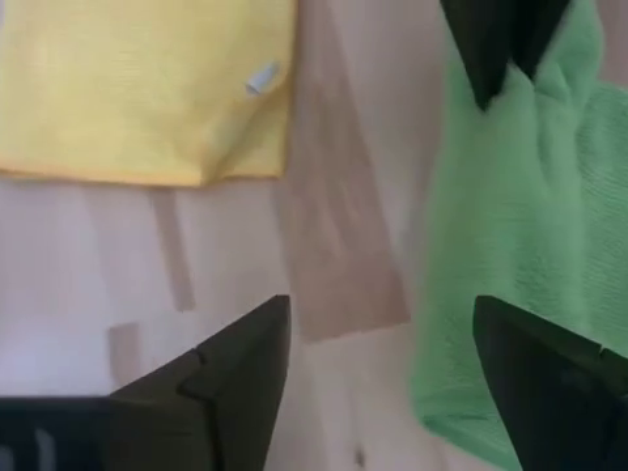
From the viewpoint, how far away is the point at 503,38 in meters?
0.140

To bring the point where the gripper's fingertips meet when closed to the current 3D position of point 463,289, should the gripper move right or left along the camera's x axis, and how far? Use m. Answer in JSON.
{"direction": "right", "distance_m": 0.035}

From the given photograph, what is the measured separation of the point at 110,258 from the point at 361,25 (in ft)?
0.522

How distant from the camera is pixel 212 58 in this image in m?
0.200

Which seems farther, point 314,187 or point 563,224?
point 314,187

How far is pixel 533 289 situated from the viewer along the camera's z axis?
0.468 feet

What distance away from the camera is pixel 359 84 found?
0.193 metres

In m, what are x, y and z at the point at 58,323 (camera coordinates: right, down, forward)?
(-0.117, 0.041, 0.201)

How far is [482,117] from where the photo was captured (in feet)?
0.518

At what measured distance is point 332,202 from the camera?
18.8 centimetres

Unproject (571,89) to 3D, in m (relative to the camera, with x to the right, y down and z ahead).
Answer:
(0.105, -0.060, 0.166)

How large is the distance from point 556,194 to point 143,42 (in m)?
0.196

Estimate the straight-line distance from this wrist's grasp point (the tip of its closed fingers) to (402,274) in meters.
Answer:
0.074

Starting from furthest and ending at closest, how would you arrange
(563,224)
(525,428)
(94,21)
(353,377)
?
(94,21) > (353,377) > (563,224) > (525,428)

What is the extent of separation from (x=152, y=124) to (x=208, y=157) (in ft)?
0.105

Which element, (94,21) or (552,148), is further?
(94,21)

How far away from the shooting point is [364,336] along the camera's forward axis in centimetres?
17.9

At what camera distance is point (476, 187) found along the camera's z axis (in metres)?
0.151

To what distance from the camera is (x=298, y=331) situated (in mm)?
183

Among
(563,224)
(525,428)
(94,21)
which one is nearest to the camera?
(525,428)

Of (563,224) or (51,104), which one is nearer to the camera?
(563,224)

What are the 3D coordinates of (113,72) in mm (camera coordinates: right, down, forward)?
(-95, -77, 207)

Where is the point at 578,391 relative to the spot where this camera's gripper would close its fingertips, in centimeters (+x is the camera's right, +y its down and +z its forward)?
(2.4, 0.5, -4.5)

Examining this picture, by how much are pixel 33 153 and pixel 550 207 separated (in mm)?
222

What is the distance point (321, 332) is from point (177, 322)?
65 mm

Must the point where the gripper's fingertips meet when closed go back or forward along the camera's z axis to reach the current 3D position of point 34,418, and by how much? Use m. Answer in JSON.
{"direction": "back", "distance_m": 0.072}

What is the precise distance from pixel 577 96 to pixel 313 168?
11.4cm
